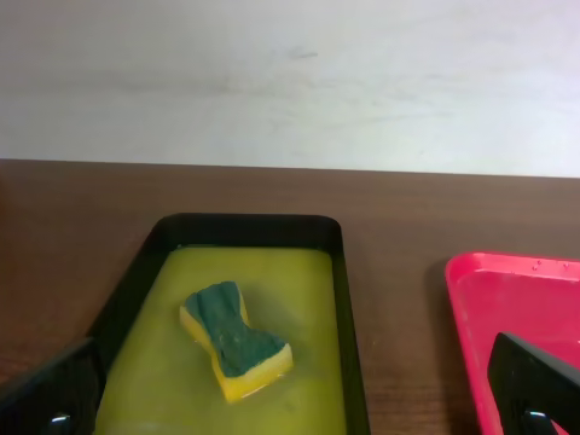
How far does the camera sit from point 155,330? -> 32.0 cm
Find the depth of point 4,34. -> 55.8 cm
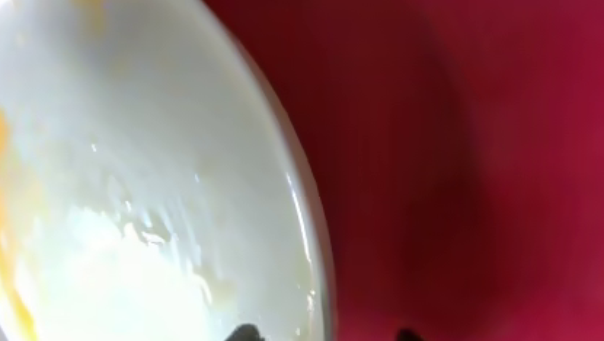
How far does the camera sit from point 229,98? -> 10.0 cm
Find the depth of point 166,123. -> 10.9 cm
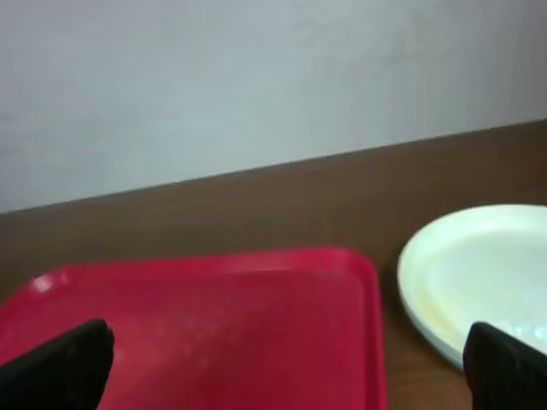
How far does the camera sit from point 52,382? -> 7.4 cm
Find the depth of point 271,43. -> 54.5 cm
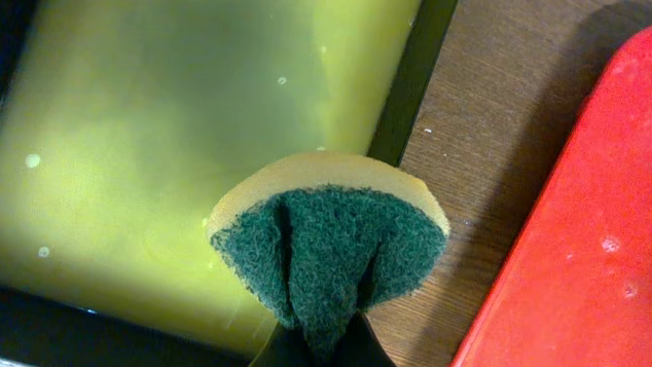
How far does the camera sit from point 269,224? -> 7.1 cm
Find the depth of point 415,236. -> 7.3 cm
